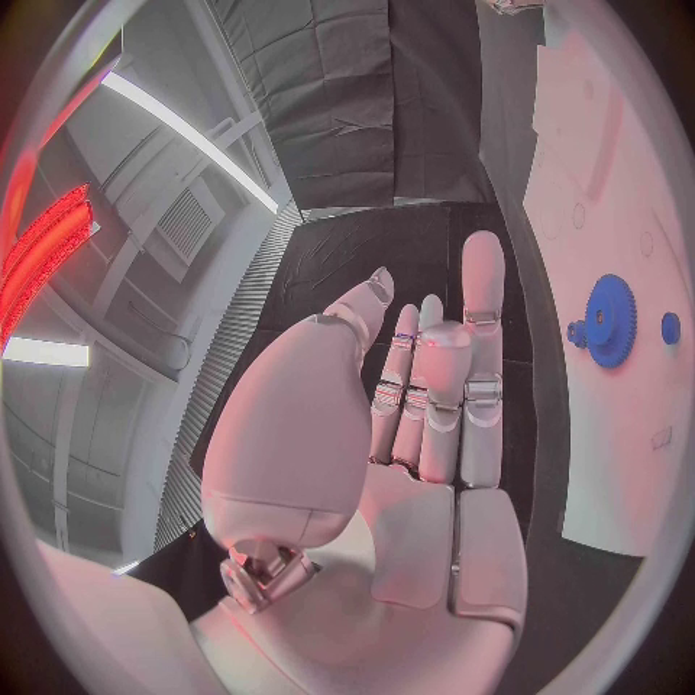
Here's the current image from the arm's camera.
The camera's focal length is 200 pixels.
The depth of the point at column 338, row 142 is 97.6cm.
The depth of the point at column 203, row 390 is 128.0cm.
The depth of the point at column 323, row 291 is 114.2cm.
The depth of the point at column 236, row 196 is 198.2cm.
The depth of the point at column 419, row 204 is 112.0cm.
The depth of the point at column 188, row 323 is 153.4cm.
